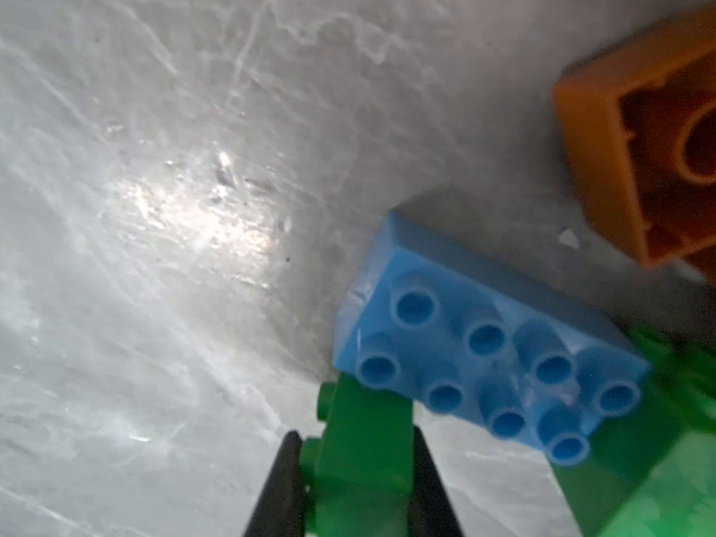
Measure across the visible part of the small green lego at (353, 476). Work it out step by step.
Real size ≈ 2.0 cm
Edges: (308, 476), (413, 478)
Apparent size = √((413 - 308)² + (478 - 476)²) = 105 px
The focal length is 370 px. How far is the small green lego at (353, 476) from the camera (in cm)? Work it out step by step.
Depth = focal length × real size / apparent size = 370 × 2.0 / 105 = 7.0 cm
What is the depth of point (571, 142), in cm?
7.4
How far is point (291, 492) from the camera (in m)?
0.069
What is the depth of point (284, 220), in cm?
9.1
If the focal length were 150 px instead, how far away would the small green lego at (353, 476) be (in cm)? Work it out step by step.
Depth = focal length × real size / apparent size = 150 × 2.0 / 105 = 2.9 cm
